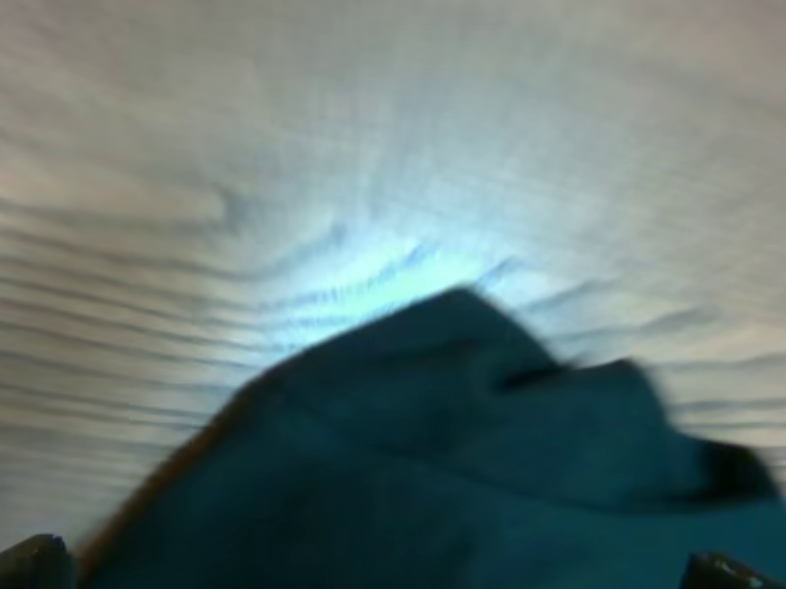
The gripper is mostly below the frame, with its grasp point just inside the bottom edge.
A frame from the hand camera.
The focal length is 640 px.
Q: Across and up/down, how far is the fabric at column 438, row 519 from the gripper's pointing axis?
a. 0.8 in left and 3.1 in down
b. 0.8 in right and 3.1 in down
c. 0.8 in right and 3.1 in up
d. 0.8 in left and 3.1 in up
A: b.
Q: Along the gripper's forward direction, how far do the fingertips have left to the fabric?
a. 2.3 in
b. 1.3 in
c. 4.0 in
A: c.
